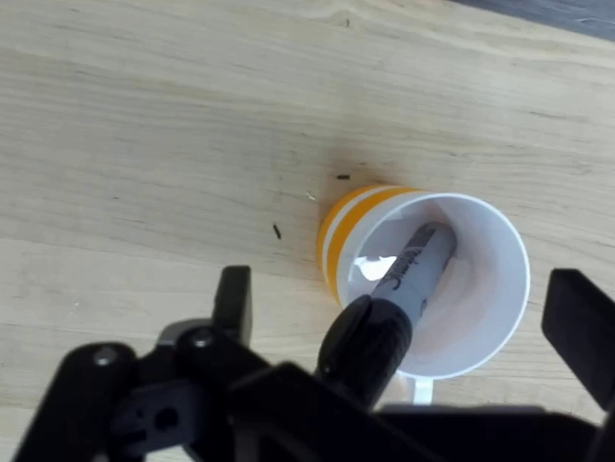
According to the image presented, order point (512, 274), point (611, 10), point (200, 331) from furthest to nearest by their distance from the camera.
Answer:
point (611, 10) → point (512, 274) → point (200, 331)

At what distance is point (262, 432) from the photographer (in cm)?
9.0

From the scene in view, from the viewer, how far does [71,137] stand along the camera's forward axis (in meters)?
0.25

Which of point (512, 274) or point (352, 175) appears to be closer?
point (512, 274)

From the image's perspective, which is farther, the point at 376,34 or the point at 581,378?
the point at 376,34

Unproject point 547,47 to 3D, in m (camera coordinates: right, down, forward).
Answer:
(0.125, -0.096, 0.287)

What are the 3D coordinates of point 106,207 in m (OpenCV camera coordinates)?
(-0.097, -0.011, 0.261)

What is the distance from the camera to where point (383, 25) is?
0.27 metres

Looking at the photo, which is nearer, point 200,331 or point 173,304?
point 200,331

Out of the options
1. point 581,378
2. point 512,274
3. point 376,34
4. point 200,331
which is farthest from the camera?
point 376,34

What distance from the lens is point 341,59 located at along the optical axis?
270 millimetres

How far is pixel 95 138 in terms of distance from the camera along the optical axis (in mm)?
255

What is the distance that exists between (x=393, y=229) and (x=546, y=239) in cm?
9.3

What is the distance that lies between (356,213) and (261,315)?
0.09m

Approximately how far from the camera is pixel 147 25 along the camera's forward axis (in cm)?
25.2

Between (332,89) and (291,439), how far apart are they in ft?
0.71

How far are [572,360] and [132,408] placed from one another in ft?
0.37

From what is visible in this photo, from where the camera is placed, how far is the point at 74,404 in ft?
0.30

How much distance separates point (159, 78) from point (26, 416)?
7.05 inches

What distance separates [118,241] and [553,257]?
23.3 cm

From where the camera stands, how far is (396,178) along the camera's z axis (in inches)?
11.18

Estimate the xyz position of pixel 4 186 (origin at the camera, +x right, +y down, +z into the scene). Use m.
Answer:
(-0.140, -0.021, 0.251)

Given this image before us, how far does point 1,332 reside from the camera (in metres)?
0.26
